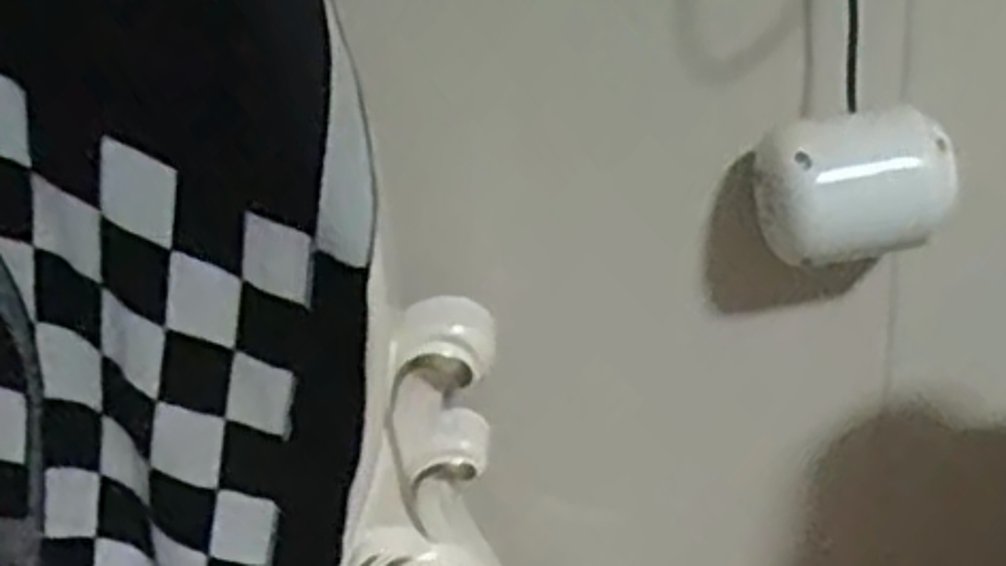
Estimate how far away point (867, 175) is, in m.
0.58
